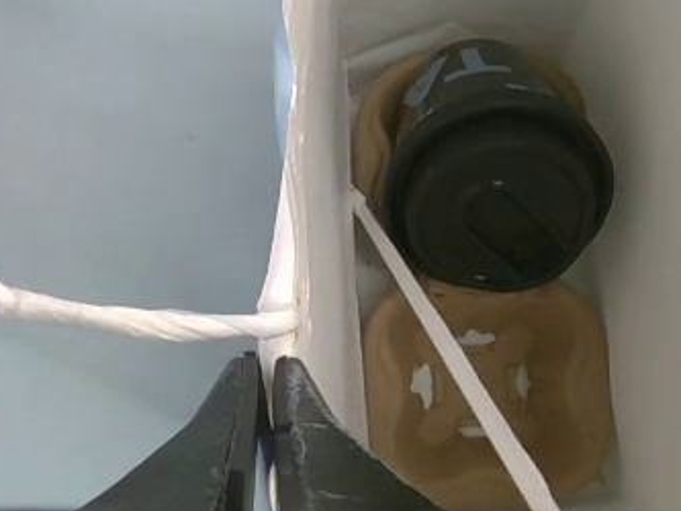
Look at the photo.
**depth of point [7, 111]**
approx. 0.437 m

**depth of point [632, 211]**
approx. 0.331 m

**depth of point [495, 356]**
approx. 0.363 m

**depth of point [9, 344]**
approx. 0.412 m

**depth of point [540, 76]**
approx. 0.309 m

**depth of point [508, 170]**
approx. 0.296 m

